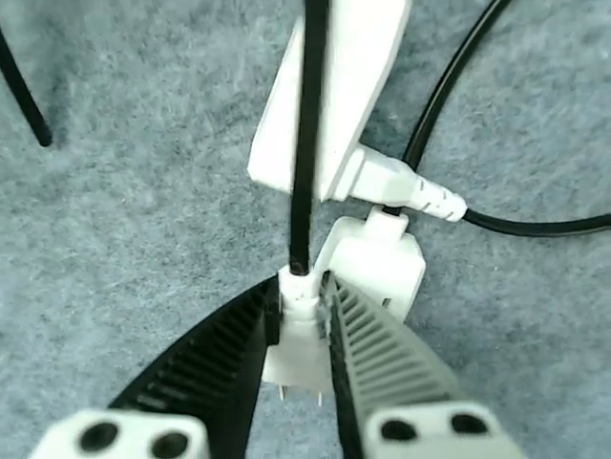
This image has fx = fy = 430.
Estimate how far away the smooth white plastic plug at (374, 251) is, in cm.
12.5
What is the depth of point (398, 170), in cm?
10.6
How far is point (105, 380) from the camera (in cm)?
17.4
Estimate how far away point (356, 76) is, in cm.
8.7
